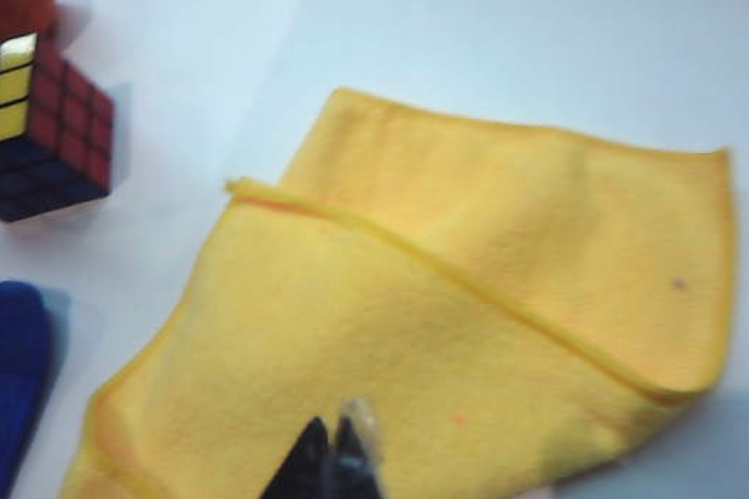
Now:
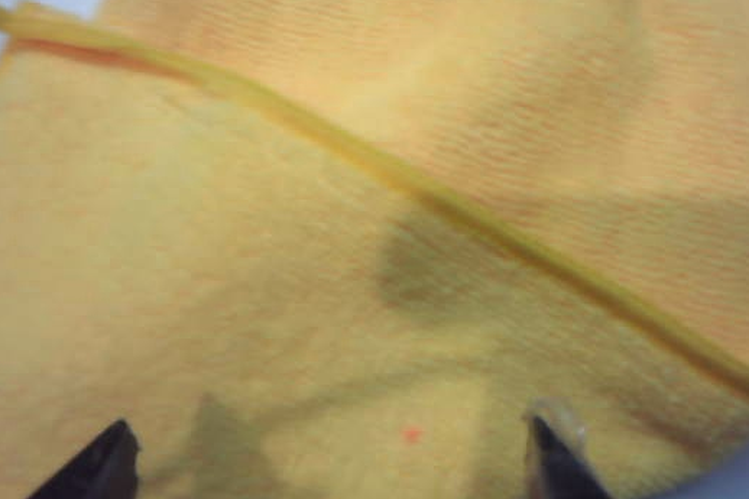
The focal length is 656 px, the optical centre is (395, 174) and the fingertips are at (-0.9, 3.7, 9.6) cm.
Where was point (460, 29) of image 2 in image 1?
[482, 191]
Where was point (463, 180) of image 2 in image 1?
[485, 276]
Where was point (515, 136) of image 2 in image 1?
[516, 252]
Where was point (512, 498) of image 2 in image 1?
[515, 458]
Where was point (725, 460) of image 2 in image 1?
[643, 440]
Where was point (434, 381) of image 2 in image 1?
[471, 389]
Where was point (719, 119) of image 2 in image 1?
[637, 245]
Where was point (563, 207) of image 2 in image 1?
[546, 294]
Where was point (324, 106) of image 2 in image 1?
[407, 233]
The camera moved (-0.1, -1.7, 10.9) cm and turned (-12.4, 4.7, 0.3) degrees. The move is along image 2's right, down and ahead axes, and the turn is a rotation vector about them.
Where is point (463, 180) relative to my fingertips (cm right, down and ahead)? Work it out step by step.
Match in image 1: (485, 276)
Lens distortion: small
With the camera's turn undone = (485, 276) rotated by (12.4, -4.7, -0.3) degrees = (430, 133)
Shift in y = 133 − 180 = -47 px
Pixels from centre = 133 − 174 = -41 px
Depth = (focal length × move down − pixels from centre × move ahead) / shift = (656 × (-1.7) − (-41) × 10.9) / (-47) = (-1115.2 − (-446.9)) / (-47) = -668.3 / (-47) = 14.2 cm
Right of the camera = (x − centre x) × depth / focal length = (463 − 395) × 14.2 / 656 = 1.5 cm
Down from the camera = (y − centre y) × depth / focal length = (180 − 174) × 14.2 / 656 = 0.1 cm
Offset = (right, down, depth) − fingertips = (1.5, 0.1, 14.2) − (-0.9, 3.7, 9.6) = (2.4, -3.6, 4.6) cm
Between the fingers? no
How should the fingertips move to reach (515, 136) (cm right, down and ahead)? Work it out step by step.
Match in image 1: (516, 252)
Lens distortion: small
With the camera's turn undone = (516, 252) rotated by (12.4, -4.7, -0.3) degrees = (461, 109)
Shift in x = 461 − 515 = -54 px
Pixels from centre = 461 − 395 = 66 px
Depth = (focal length × move right − pixels from centre × move ahead) / shift = (656 × (-0.1) − 66 × 10.9) / (-54) = (-65.6 − 719.4) / (-54) = -785 / (-54) = 14.5 cm
Right of the camera = (x − centre x) × depth / focal length = (515 − 395) × 14.5 / 656 = 2.7 cm
Down from the camera = (y − centre y) × depth / focal length = (136 − 174) × 14.5 / 656 = -0.8 cm
Offset = (right, down, depth) − fingertips = (2.7, -0.8, 14.5) − (-0.9, 3.7, 9.6) = (3.6, -4.5, 4.9) cm
Between the fingers? no
